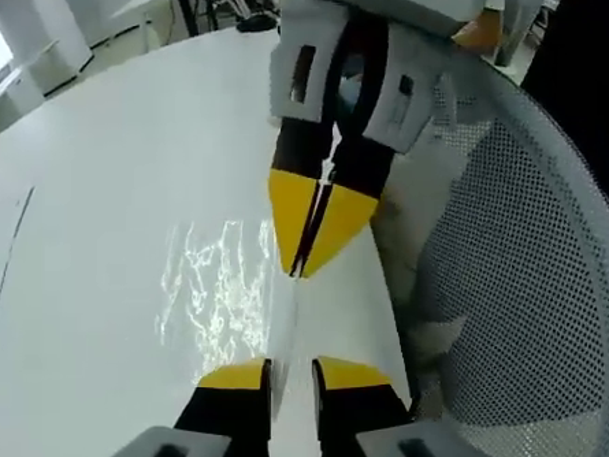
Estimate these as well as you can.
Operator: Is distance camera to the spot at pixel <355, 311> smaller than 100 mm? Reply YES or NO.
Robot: NO
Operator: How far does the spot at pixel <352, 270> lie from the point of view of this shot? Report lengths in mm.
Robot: Its depth is about 264 mm.
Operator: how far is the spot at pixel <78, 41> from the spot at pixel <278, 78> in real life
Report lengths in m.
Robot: Estimated: 4.543 m.
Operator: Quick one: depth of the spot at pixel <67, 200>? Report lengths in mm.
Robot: The depth is 349 mm.
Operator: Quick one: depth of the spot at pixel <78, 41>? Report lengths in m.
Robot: Somewhere near 2.409 m.
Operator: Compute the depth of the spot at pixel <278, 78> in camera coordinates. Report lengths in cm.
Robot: I'd say 12.2 cm.
